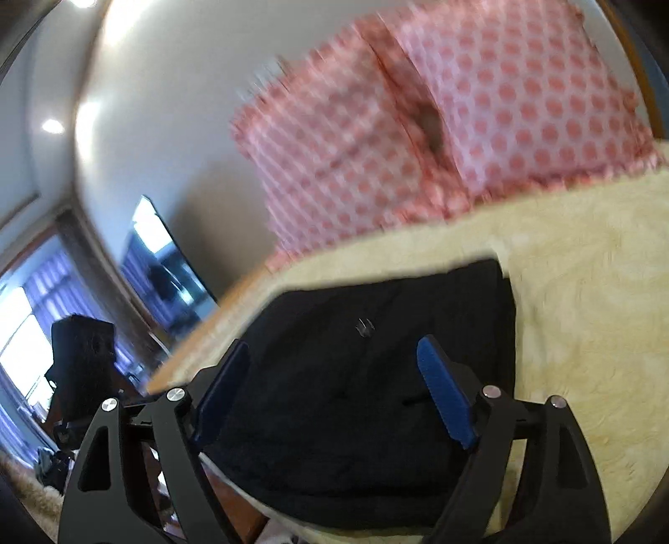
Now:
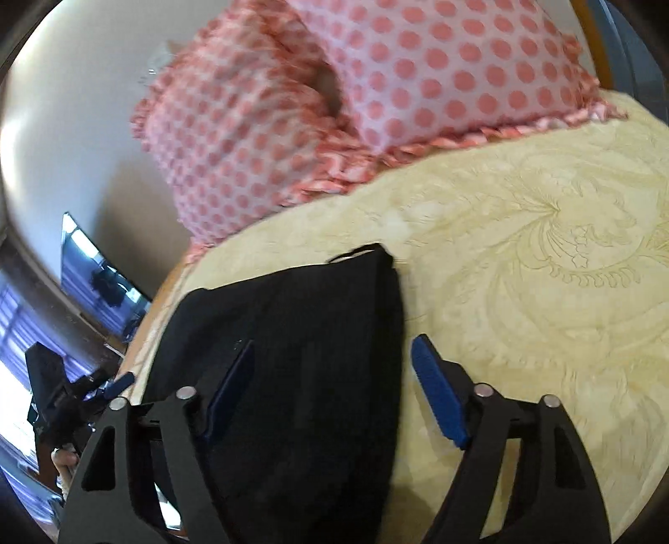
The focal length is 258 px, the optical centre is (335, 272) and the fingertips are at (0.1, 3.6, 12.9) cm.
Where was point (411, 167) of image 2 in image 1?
[504, 206]
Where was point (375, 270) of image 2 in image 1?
[494, 278]
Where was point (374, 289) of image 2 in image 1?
[489, 297]
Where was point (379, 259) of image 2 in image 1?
[496, 270]
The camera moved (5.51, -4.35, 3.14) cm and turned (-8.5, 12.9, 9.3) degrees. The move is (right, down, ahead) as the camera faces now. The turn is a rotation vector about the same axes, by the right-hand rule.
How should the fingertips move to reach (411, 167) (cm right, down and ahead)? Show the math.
In image 1: (504, 206)
Lens distortion: too large to triangulate
Estimated depth ≈ 30.3 cm
Right of the camera ≈ 9.9 cm
Down from the camera ≈ -13.6 cm
From the fingertips = (right, down, depth) - fingertips = (9.9, -13.6, 30.3) - (0.1, 3.6, 12.9) = (9.8, -17.2, 17.4) cm
Is that point where the fingertips would close? no
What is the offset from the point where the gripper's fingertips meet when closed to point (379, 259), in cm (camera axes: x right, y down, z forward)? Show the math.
In image 1: (496, 270)
Lens distortion: too large to triangulate
Estimated depth ≈ 19.6 cm
Right of the camera = (x - centre x) × depth / focal length = (379 - 335) × 19.6 / 258 = 3.3 cm
Down from the camera = (y - centre y) × depth / focal length = (259 - 272) × 19.6 / 258 = -1.0 cm
From the fingertips = (right, down, depth) - fingertips = (3.3, -1.0, 19.6) - (0.1, 3.6, 12.9) = (3.2, -4.6, 6.7) cm
Is that point where the fingertips would close? no
